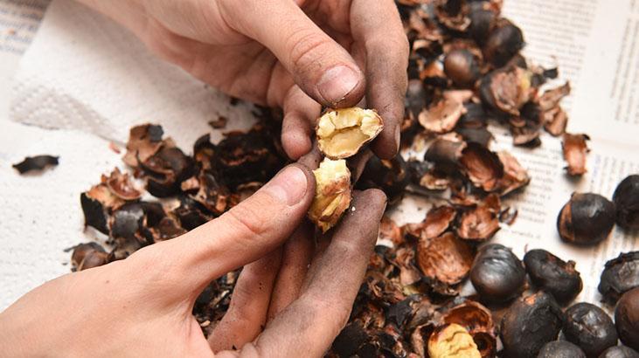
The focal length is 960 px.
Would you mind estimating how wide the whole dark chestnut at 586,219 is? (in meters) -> 0.027 m
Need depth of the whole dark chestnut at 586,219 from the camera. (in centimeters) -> 43.0 cm
